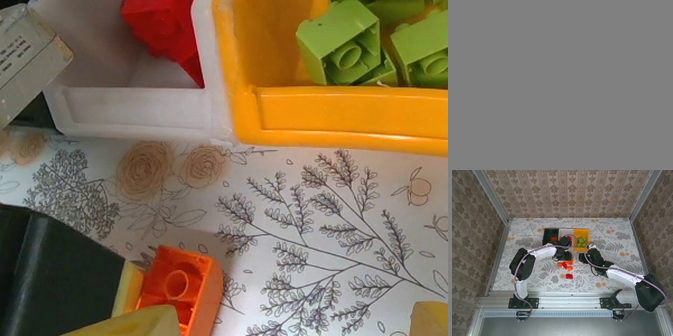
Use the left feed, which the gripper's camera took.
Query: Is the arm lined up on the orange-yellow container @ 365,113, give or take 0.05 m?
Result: yes
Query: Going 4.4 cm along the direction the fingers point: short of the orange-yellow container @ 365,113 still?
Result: yes
